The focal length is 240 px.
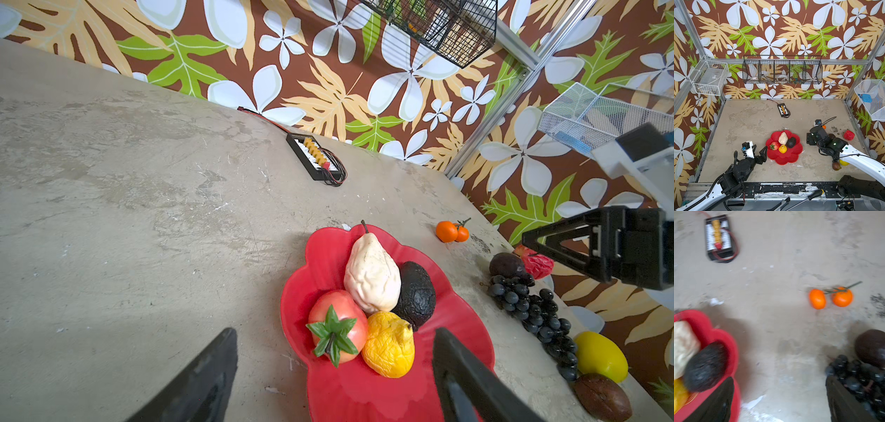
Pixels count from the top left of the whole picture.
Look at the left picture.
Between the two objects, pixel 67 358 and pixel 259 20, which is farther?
pixel 259 20

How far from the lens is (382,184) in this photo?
1.929 feet

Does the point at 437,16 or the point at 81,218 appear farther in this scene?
the point at 437,16

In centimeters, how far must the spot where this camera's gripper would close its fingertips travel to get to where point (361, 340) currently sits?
14.2

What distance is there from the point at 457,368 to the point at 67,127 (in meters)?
0.469

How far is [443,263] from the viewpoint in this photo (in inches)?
17.94

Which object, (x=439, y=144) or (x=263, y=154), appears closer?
(x=263, y=154)

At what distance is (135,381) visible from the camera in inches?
6.77

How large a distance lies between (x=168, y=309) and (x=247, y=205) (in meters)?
0.158

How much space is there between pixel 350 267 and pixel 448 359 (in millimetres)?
198

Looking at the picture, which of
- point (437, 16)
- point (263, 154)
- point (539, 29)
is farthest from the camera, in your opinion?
point (539, 29)

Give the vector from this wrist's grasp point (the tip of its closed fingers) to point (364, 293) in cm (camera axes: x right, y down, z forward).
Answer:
(3.2, 3.6, 16.4)

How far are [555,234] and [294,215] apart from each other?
325mm

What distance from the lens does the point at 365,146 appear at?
756 mm

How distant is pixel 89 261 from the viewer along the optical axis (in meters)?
0.211

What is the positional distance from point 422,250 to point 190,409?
1.447ft

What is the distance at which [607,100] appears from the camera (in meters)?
0.581

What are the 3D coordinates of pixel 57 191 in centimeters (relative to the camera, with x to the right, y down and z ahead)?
(-28.4, -1.6, 24.2)

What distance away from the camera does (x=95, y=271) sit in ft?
0.683

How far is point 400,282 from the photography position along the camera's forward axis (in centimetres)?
27.7

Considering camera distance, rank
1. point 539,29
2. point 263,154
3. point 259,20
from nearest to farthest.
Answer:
point 263,154, point 259,20, point 539,29

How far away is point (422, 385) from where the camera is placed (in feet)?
0.856

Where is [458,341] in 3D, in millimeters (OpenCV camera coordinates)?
(43, 44, 84)

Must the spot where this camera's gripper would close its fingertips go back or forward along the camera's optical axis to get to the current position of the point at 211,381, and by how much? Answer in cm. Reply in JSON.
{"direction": "back", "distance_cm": 1.9}

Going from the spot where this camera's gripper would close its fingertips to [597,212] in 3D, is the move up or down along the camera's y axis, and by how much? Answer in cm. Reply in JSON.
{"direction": "up", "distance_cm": 4.8}

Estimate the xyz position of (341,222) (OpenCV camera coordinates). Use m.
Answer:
(0.009, 0.022, 0.408)

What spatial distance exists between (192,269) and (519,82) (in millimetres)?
985
